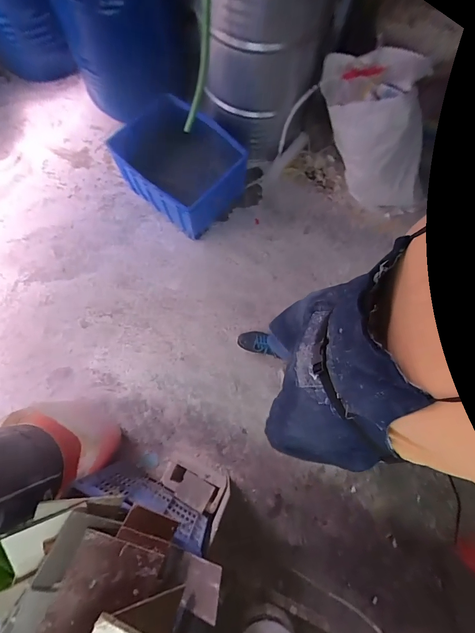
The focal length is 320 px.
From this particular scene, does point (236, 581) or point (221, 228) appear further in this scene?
point (221, 228)

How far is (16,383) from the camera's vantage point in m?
1.43

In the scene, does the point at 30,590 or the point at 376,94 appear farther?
the point at 376,94

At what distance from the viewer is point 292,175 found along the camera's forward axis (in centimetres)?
162.6

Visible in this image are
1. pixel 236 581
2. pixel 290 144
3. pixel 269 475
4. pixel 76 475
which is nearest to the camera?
pixel 76 475

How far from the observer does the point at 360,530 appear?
1363 mm

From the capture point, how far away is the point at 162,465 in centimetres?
135.3

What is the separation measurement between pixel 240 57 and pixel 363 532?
1903 mm

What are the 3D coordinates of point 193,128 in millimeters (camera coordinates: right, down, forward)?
(-212, -909, 1555)

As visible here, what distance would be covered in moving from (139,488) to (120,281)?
95.8 cm

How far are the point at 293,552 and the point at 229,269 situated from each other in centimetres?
126.0

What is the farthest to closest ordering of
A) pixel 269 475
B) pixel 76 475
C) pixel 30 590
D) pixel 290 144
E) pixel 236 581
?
1. pixel 290 144
2. pixel 269 475
3. pixel 236 581
4. pixel 76 475
5. pixel 30 590

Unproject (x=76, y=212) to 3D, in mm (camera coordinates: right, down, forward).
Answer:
(-869, -562, 1739)

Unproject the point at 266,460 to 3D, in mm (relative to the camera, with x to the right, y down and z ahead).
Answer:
(127, 634, 1422)

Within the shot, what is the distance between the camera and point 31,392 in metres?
1.46

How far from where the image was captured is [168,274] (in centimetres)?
156.9

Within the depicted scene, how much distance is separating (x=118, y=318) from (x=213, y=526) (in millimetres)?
958

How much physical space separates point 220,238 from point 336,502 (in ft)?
4.30

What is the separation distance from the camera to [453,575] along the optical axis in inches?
54.01

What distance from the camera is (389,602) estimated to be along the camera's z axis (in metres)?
1.32

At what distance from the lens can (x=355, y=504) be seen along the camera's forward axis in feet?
4.58

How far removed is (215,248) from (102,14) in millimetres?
951

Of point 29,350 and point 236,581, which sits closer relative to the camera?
point 236,581
